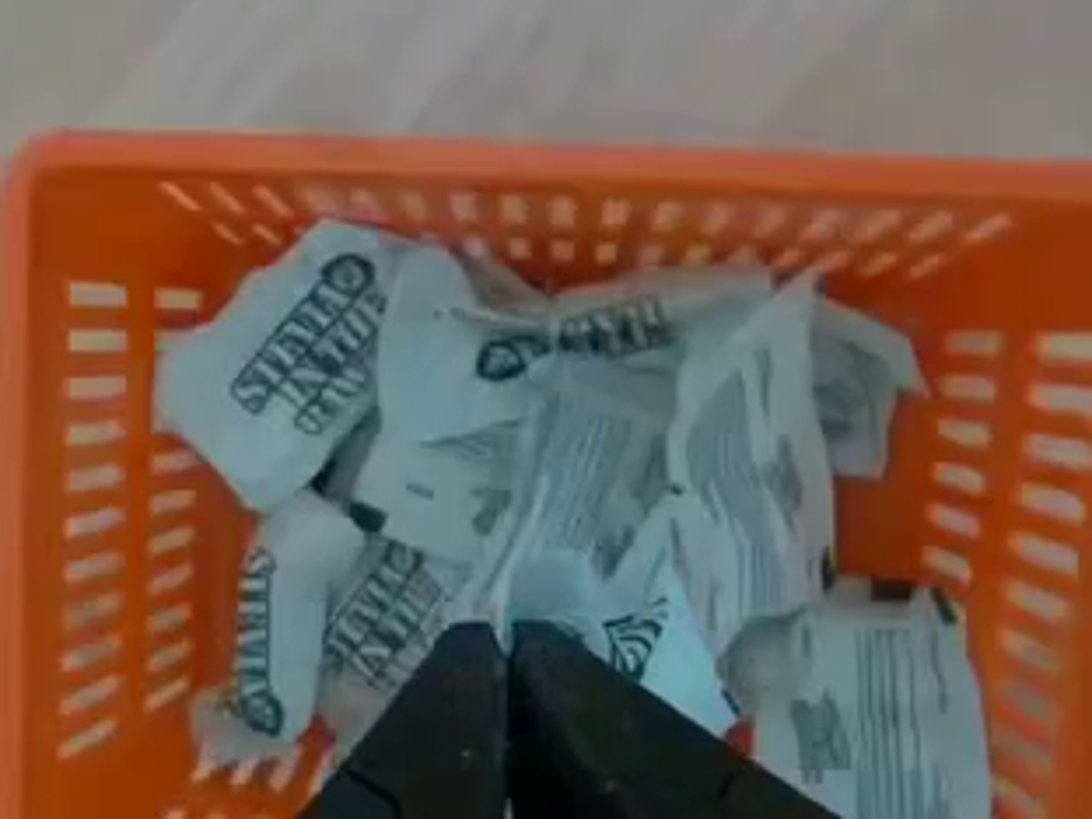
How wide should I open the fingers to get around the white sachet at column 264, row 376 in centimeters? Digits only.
2.8
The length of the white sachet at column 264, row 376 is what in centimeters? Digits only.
4.9
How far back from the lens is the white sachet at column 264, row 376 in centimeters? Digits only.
18.6
